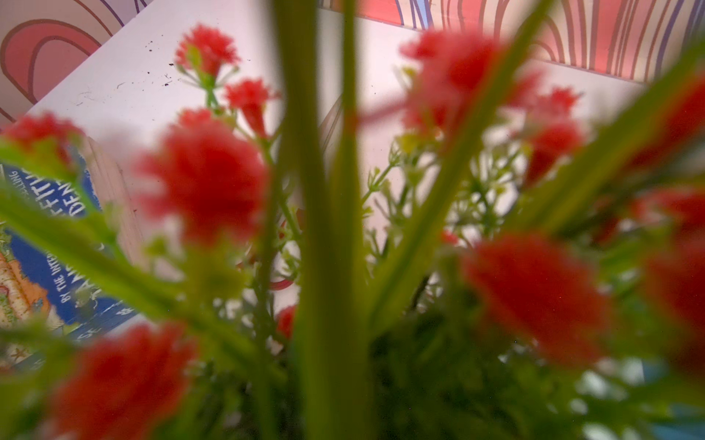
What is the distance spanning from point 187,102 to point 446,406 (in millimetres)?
289

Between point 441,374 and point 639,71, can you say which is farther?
point 639,71

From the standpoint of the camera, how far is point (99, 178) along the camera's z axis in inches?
6.68

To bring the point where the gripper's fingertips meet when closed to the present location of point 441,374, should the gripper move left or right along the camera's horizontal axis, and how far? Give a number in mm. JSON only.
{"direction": "right", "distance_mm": 18}

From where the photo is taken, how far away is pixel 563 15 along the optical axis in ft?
0.84

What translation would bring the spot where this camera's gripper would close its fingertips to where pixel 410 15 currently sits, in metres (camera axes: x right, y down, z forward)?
(0.069, -0.279, 0.203)

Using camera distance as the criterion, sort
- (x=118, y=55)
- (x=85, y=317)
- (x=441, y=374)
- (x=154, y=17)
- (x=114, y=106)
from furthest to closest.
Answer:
1. (x=154, y=17)
2. (x=118, y=55)
3. (x=114, y=106)
4. (x=85, y=317)
5. (x=441, y=374)

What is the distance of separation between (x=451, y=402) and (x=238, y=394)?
0.192 ft

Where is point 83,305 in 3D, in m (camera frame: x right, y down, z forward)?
(-0.153, 0.047, 0.139)

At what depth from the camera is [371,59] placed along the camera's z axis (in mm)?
259

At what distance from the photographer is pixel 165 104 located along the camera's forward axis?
0.760ft

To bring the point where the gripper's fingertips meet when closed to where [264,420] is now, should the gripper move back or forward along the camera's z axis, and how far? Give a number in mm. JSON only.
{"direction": "back", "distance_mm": 27}

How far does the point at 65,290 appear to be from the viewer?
0.14 m

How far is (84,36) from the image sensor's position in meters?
0.29

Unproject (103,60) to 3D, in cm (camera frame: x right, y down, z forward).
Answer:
(-25.9, -15.1, 25.4)

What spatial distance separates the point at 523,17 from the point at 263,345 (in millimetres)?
373

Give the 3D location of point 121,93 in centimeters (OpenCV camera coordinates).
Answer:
(-22.4, -11.1, 23.7)

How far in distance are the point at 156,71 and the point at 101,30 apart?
141 millimetres

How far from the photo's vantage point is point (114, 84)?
241mm

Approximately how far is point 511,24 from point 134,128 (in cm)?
39.7

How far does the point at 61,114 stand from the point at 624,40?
1.823ft

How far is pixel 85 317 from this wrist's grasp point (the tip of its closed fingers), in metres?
0.15

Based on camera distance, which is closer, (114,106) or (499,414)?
(499,414)

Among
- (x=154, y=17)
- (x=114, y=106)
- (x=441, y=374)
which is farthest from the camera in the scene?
(x=154, y=17)

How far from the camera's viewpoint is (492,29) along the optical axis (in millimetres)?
282

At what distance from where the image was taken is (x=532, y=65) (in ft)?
0.88
